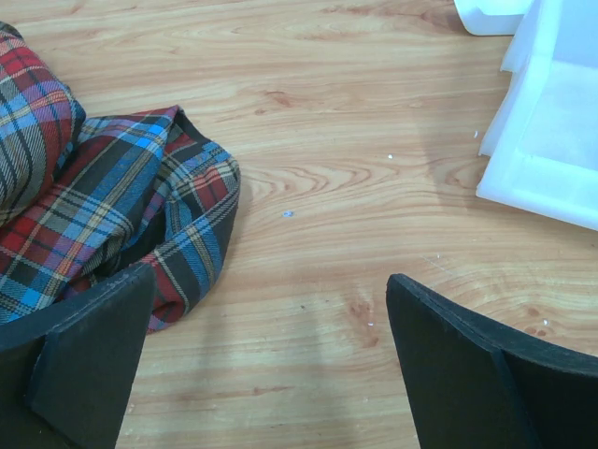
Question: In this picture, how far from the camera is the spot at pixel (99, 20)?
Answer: Approx. 14.7 inches

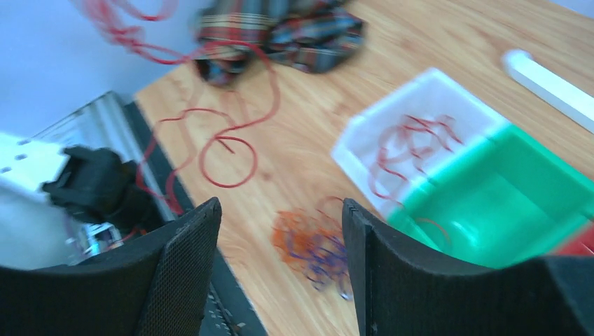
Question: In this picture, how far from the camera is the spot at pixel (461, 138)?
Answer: Approx. 16.6 inches

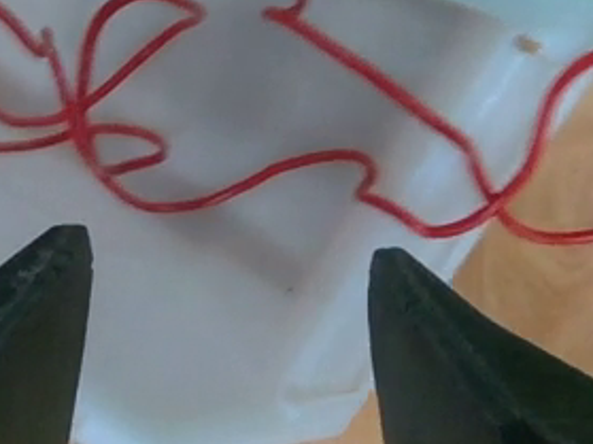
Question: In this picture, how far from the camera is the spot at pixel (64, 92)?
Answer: Approx. 9.4 inches

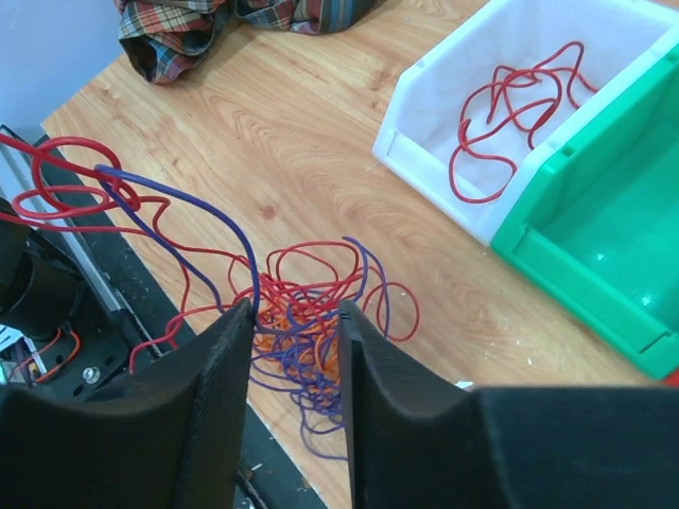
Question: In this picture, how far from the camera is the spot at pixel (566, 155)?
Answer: Approx. 10.8 inches

